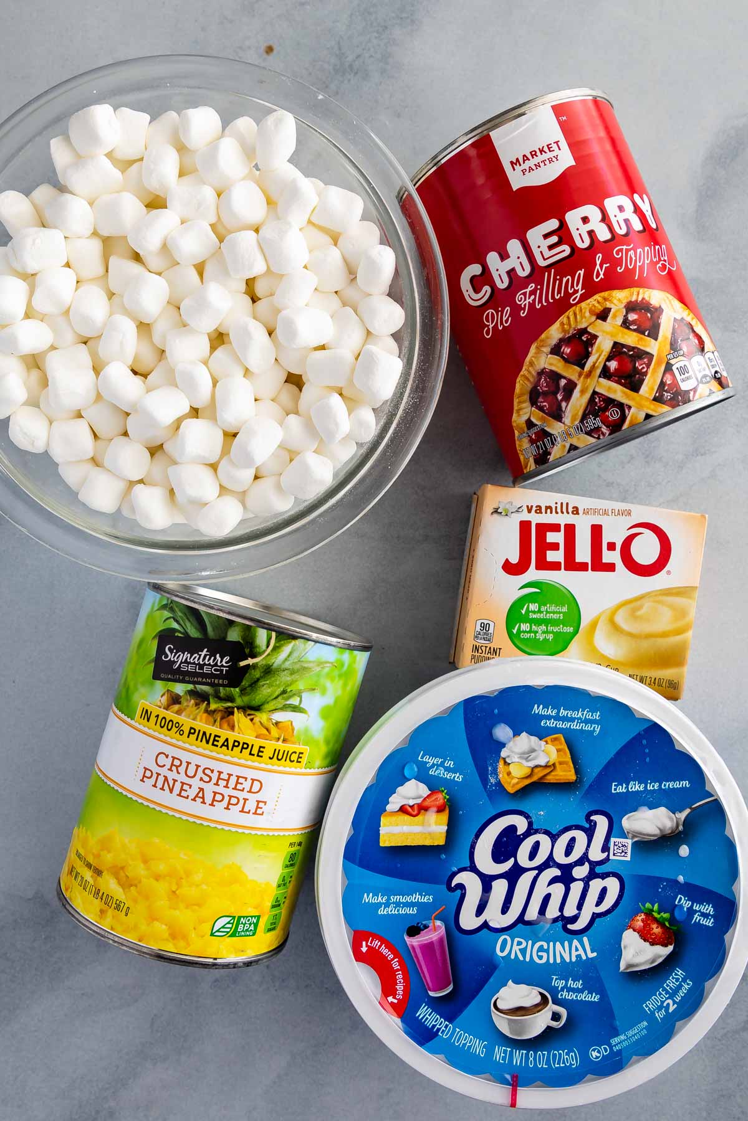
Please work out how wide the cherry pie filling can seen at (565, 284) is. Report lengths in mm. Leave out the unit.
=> 72
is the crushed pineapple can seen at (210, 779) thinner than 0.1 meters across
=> Yep.
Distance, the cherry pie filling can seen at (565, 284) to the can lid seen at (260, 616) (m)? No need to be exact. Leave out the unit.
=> 0.15
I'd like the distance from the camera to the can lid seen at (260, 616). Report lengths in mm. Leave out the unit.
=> 362
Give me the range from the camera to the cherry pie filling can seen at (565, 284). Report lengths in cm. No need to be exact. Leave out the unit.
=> 34
